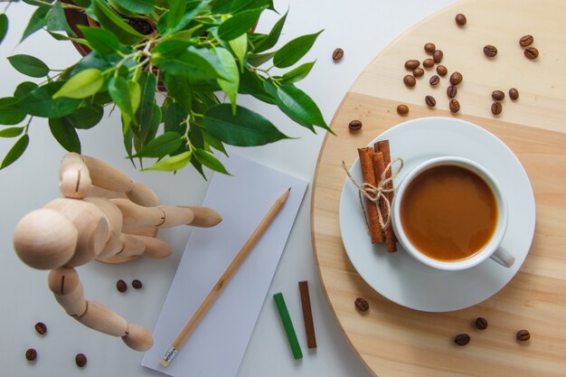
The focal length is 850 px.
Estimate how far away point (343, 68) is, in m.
0.734
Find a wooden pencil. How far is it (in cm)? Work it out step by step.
Position in the image: (224, 278)
Endpoints: (161, 364), (289, 187)
Size in pixels = √((289 − 161)² + (364 − 187)²) = 218 px
Actual size ≈ 18.6 cm
Depth = focal length × actual size / size in pixels = 850 × 18.6 / 218 = 72.5 cm
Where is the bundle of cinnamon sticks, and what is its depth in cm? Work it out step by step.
Position in the image: (373, 179)
Endpoints: (374, 144), (387, 250)
Size in pixels = √((387 − 374)² + (250 − 144)²) = 107 px
Actual size ≈ 8.0 cm
Depth = focal length × actual size / size in pixels = 850 × 8.0 / 107 = 63.6 cm
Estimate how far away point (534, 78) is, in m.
0.658
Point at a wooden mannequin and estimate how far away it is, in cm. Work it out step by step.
Position in the image: (99, 236)
Endpoints: (62, 306), (127, 178)
Size in pixels = √((127 − 62)² + (306 − 178)²) = 144 px
Actual size ≈ 9.1 cm
Depth = focal length × actual size / size in pixels = 850 × 9.1 / 144 = 53.7 cm
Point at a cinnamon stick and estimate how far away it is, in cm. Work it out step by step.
Position in the image: (389, 173)
Endpoints: (382, 140), (396, 241)
Size in pixels = √((396 − 382)² + (241 − 140)²) = 102 px
Actual size ≈ 7.6 cm
Depth = focal length × actual size / size in pixels = 850 × 7.6 / 102 = 63.3 cm
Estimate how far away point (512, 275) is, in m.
0.638
